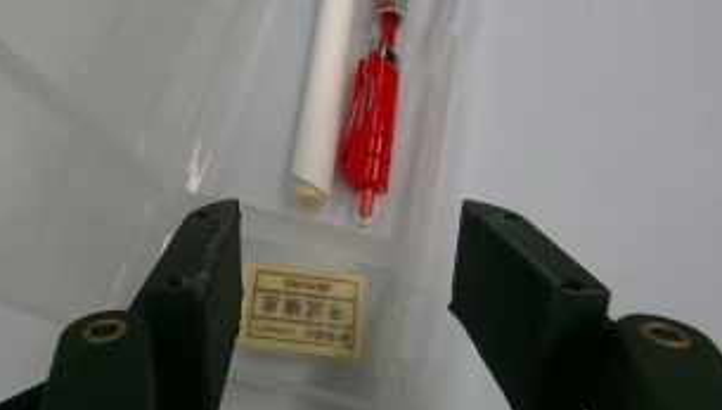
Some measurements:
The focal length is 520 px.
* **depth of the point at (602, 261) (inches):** 7
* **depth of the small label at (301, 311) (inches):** 5
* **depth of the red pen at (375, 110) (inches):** 7
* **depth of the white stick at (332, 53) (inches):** 7
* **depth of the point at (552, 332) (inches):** 3
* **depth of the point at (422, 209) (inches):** 7
